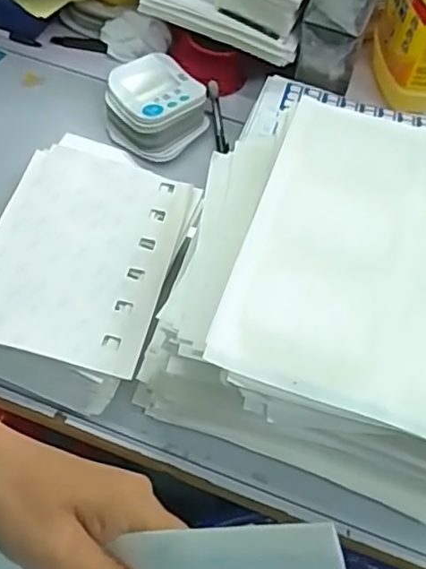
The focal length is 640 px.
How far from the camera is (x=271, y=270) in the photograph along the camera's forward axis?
444mm

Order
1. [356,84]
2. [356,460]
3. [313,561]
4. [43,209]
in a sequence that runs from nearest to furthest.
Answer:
[313,561] → [356,460] → [43,209] → [356,84]

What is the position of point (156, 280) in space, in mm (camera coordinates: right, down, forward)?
(-52, -3, 575)

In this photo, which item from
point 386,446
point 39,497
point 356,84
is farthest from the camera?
point 356,84

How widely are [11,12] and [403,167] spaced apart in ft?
1.71

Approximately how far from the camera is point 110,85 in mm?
708

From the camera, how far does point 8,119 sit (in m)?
0.73

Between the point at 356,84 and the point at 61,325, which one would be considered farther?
the point at 356,84

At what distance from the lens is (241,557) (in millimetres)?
256

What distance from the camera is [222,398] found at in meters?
0.48

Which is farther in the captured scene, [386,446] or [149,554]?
[386,446]

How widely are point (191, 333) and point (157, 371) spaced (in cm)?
5.6

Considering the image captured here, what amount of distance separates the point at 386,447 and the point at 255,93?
462 millimetres

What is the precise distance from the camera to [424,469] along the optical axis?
464mm

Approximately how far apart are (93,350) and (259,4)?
0.41 m

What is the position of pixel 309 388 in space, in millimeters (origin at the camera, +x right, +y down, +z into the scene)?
(59, 64, 393)

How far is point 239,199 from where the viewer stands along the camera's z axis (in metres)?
0.53

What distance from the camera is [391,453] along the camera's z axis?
1.511 feet

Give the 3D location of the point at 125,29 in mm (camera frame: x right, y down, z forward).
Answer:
(-105, -306, 763)

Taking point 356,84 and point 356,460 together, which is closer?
point 356,460

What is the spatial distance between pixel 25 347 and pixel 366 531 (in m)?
0.32

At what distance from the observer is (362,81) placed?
33.08 inches

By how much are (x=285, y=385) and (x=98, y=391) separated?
200mm
